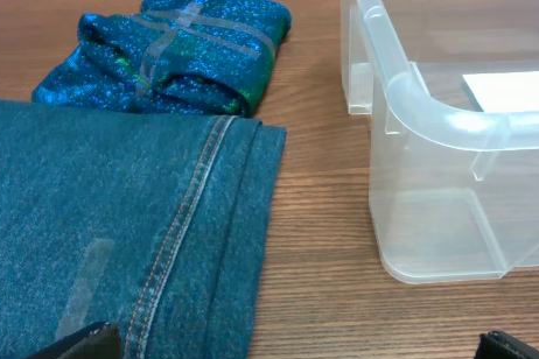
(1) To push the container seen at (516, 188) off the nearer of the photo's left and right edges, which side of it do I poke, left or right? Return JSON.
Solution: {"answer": "left"}
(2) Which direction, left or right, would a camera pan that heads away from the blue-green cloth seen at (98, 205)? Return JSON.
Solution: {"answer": "right"}
